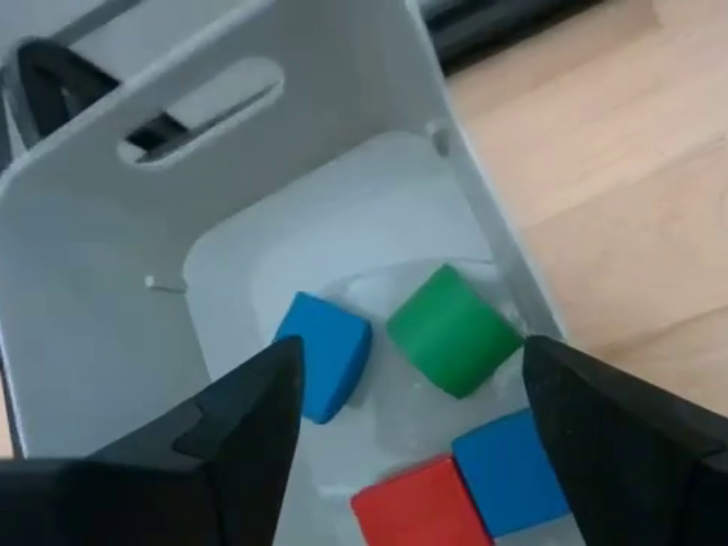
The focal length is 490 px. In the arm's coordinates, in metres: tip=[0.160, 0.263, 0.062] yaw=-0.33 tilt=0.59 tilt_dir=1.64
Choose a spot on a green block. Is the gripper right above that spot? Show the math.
Green block: pixel (452, 328)
Spot straight below the gripper: (435, 365)
Error right in the image: about 0.006 m
Error up in the image: about 0.010 m
Image right, in the arm's axes = (cos(yaw), sin(yaw)) = (cos(-0.33), sin(-0.33)) = (0.946, -0.324)
Image up, in the arm's axes = (-sin(yaw), cos(yaw)) = (0.324, 0.946)
Move = error right * image right + error up * image up = 0.006 * (0.946, -0.324) + 0.010 * (0.324, 0.946) = (0.009, 0.008) m
Goal = tip + move = (0.160, 0.263) + (0.009, 0.008) = (0.169, 0.271) m
Distance to move = sqrt(0.009^2 + 0.008^2) = 0.012 m
Lined up (within 0.02 m)? 0.012 < 0.02, so yes
